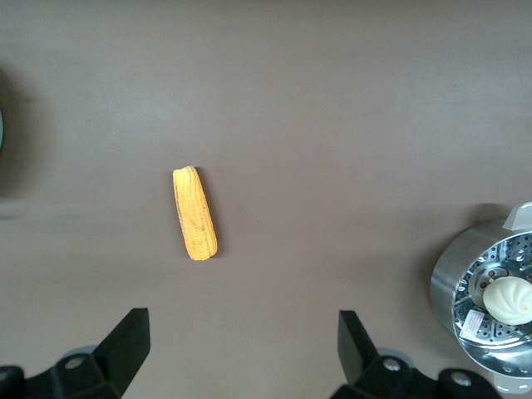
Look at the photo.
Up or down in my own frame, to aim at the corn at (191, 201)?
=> up
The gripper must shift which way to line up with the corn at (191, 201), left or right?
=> left
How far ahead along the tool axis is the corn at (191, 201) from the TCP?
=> about 35.3 centimetres
